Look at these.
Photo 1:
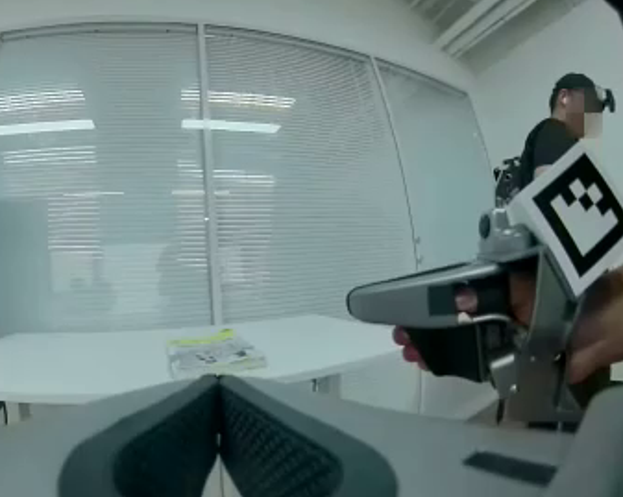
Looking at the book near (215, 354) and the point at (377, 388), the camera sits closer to the book near (215, 354).
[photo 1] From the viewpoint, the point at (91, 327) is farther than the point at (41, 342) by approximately 225 mm.
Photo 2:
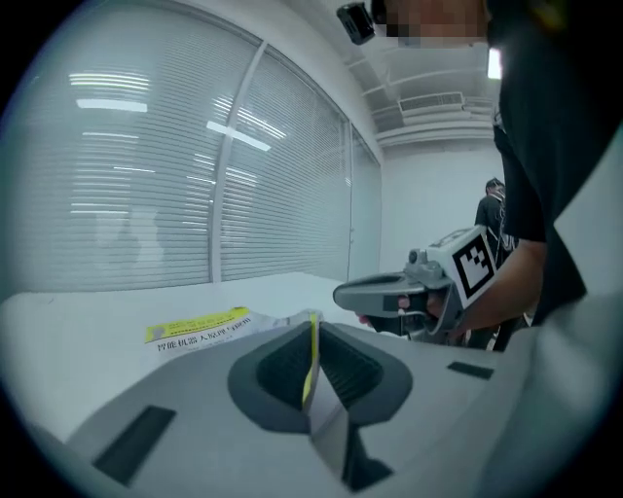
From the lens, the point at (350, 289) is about 173 mm away.
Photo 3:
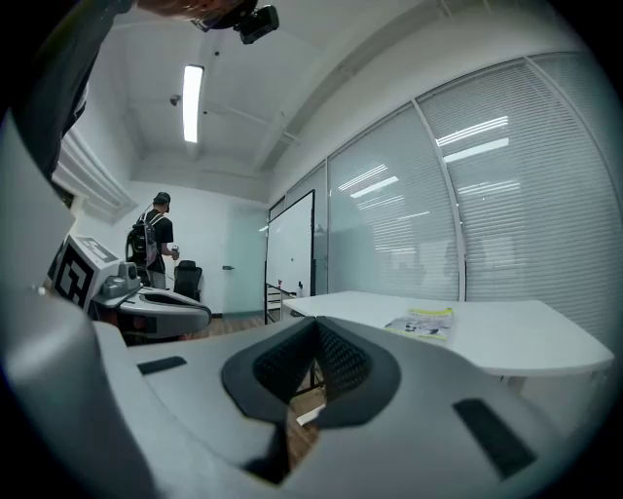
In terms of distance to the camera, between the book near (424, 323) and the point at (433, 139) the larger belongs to the point at (433, 139).
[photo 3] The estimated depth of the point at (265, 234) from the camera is 3004 mm.
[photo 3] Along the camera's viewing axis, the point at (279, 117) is 1830 mm out.
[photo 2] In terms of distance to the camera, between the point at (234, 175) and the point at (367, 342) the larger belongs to the point at (234, 175).
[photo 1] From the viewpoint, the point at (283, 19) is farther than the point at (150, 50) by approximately 387 mm.
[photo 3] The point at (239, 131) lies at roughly 2116 mm from the camera.
